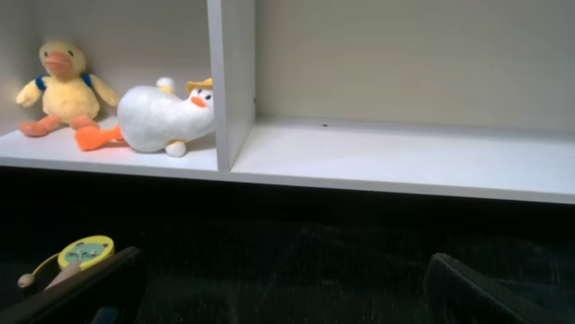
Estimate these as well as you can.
To reach the yellow plush duck near (68, 85), the hand has to go left.
The estimated depth of the yellow plush duck near (68, 85) from the camera is 0.383 meters.
